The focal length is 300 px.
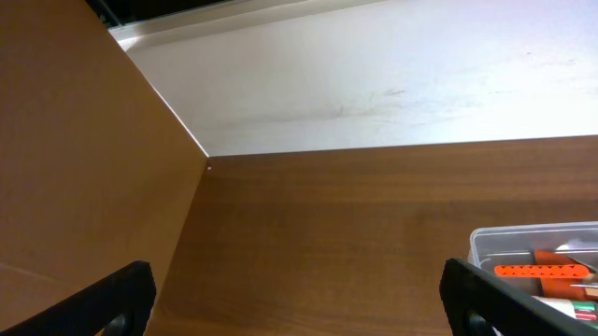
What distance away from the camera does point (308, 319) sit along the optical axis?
571 mm

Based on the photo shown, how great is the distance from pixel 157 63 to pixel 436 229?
0.659 meters

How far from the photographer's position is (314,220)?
683mm

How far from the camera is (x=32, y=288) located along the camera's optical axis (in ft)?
1.512

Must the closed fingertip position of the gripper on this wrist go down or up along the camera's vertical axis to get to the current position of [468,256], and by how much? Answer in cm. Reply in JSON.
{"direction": "down", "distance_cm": 11.4}

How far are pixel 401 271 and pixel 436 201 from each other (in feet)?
0.547

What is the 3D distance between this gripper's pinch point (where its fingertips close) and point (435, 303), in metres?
0.532

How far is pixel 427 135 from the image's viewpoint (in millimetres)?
689

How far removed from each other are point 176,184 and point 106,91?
10.47 inches

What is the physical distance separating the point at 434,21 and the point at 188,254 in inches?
27.44

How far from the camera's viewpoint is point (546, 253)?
50.8cm

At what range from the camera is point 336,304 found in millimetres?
571

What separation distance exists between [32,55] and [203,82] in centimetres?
27.6

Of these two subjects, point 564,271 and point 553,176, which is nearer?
point 564,271

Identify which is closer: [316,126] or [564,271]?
[564,271]

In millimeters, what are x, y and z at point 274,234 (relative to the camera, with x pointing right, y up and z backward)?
(-60, -150, -691)

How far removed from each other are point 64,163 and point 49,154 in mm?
26

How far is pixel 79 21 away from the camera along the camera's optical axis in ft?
1.762

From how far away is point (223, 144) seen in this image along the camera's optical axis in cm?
82.5

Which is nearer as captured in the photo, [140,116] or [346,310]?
[346,310]

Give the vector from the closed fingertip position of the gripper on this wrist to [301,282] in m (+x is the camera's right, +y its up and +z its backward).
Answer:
(0.002, -0.196, -0.519)

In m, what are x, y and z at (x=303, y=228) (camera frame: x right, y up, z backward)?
(0.005, -0.133, -0.680)

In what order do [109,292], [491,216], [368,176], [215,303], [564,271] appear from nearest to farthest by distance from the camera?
1. [109,292]
2. [564,271]
3. [491,216]
4. [215,303]
5. [368,176]

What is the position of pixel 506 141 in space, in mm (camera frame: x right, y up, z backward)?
(451, 60, -658)

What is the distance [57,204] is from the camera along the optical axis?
49.6 cm

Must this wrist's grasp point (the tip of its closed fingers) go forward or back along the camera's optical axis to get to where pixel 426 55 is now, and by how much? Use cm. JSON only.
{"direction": "forward", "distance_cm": 42.6}

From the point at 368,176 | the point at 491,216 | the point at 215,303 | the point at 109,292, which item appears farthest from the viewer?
the point at 368,176
